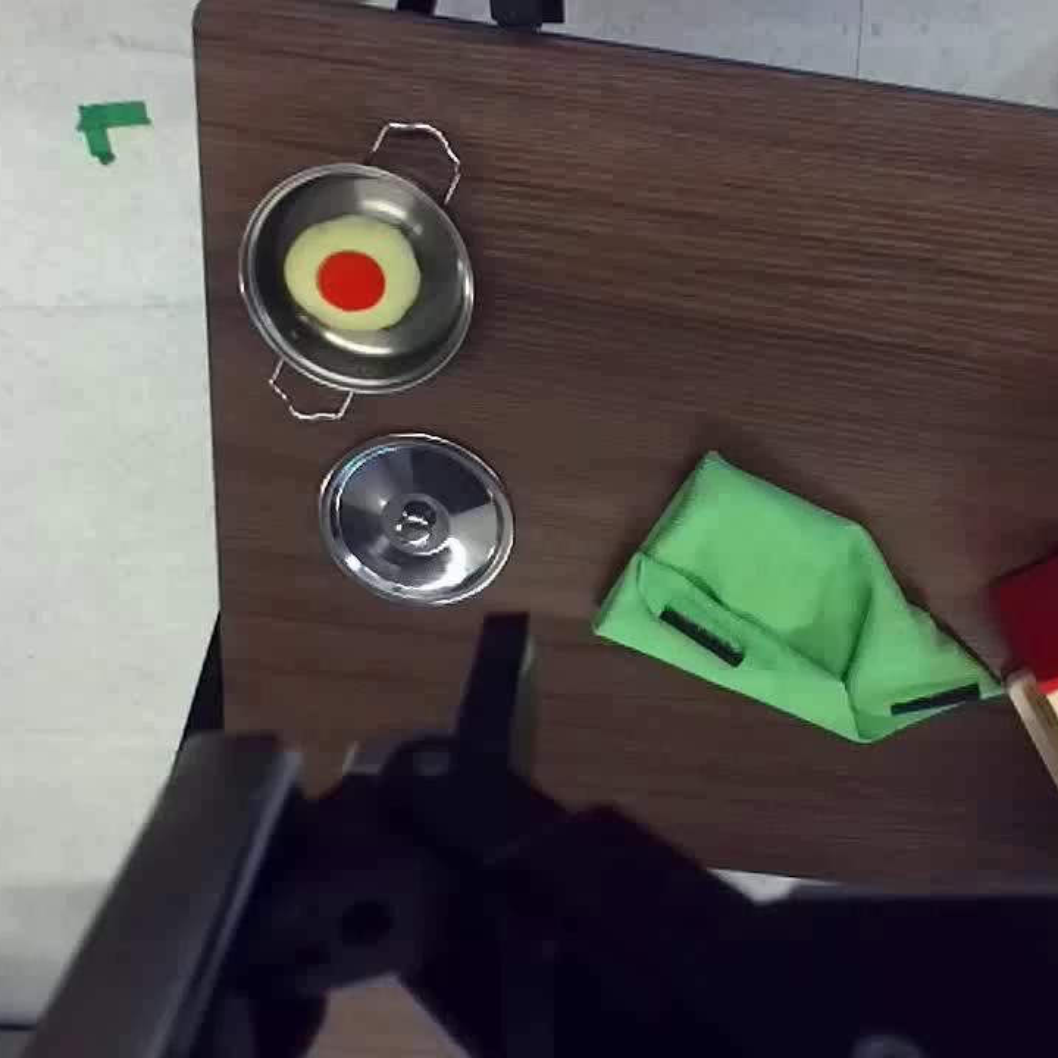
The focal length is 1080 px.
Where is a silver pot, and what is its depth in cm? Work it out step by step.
Location: (363, 362)
Edges: (318, 167), (413, 383)
Size in the image = √((413 − 318)² + (383 − 167)²) = 236 px
Physical size ≈ 9.7 cm
Depth = focal length × physical size / size in the image = 1080 × 9.7 / 236 = 44.4 cm
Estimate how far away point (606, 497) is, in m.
0.529
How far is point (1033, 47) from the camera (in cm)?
109.3
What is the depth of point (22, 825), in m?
1.590
